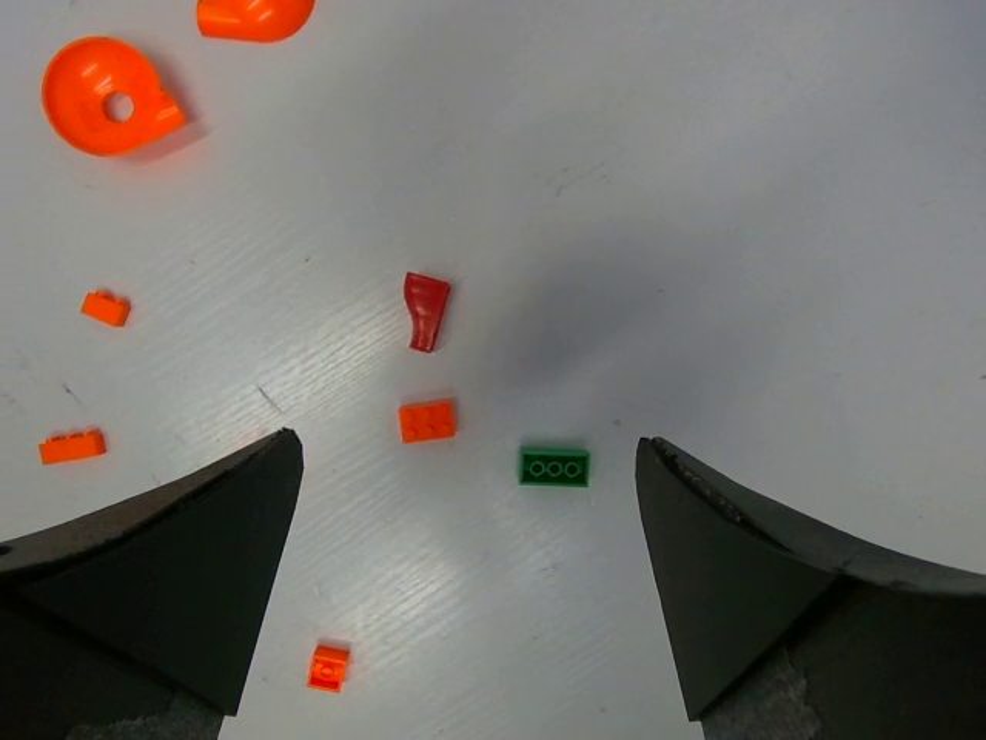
jaw tip to the orange brick located at <103, 307> distance (inches)	8
remaining stroke from the fingertips to the orange lego located at <425, 423> (inches)	3
fingertips to the green brick located at <543, 466> (inches)	5
L/R offset from the jaws to the orange lego located at <425, 423> (inches)	left by 1
